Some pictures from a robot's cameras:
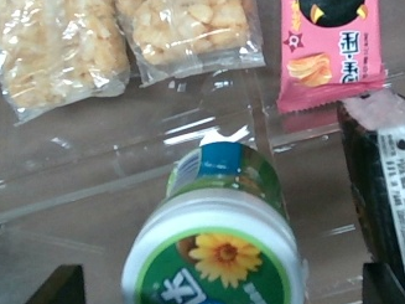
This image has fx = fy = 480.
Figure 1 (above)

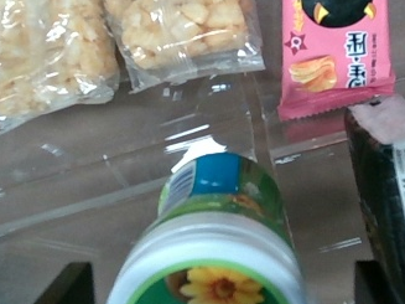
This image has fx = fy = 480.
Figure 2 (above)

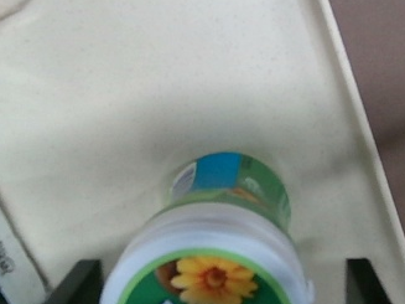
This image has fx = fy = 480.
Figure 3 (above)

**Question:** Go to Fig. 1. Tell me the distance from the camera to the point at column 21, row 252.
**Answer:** 33.9 cm.

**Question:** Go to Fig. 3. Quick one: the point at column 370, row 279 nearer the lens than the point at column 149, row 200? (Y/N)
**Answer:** Y.

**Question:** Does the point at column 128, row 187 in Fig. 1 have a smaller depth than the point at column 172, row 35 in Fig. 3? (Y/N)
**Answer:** N.

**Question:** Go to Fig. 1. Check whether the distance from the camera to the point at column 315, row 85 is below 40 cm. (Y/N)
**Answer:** Y.

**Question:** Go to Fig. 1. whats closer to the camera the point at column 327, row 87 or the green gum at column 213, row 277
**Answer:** The green gum at column 213, row 277.

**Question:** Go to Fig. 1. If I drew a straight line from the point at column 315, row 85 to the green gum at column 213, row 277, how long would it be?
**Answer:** 12.4 cm.

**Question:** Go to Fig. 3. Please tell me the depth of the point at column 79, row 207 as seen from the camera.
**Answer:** 20.9 cm.

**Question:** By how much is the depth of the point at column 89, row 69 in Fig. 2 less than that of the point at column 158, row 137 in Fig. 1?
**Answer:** 8.3 cm.

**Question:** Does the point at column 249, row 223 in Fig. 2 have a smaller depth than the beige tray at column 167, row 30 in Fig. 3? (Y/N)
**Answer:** Y.

